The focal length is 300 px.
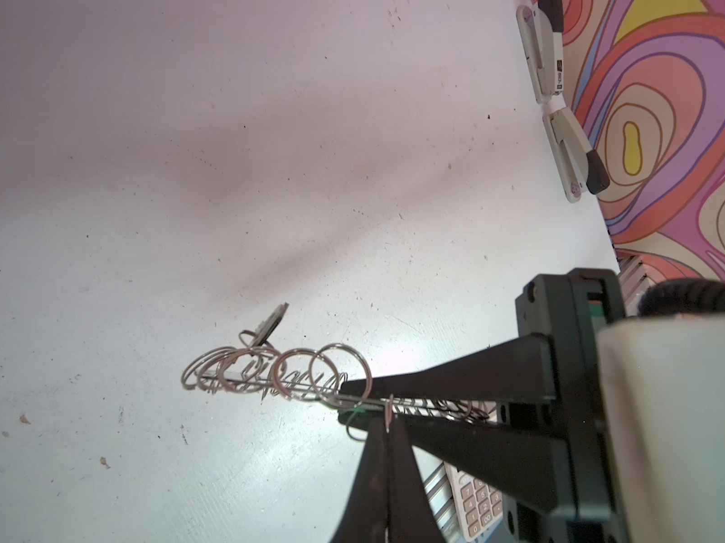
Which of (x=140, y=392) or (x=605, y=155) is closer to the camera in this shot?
(x=140, y=392)

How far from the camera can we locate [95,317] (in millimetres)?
275

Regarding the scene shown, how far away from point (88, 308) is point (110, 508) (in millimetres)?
157

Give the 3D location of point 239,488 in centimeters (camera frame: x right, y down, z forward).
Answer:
(-11.8, 19.7, 30.7)

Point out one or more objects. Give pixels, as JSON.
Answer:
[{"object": "dark tag", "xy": [273, 322]}, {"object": "key ring", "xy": [268, 381]}]

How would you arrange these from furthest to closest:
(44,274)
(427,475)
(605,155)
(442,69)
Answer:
(605,155), (442,69), (427,475), (44,274)

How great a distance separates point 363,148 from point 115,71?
241 mm

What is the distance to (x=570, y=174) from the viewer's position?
506mm

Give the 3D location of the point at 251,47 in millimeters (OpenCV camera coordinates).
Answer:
(-118, -225, 333)

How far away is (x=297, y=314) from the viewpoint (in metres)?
0.34

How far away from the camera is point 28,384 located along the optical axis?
0.26 m

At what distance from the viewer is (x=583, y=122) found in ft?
1.93

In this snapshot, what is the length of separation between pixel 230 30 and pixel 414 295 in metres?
0.34

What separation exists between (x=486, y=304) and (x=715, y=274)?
1.538 feet

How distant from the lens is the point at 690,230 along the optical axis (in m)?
0.51

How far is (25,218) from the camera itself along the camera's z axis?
0.26 metres

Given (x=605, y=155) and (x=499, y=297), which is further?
(x=605, y=155)

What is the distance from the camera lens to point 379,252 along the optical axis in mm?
377
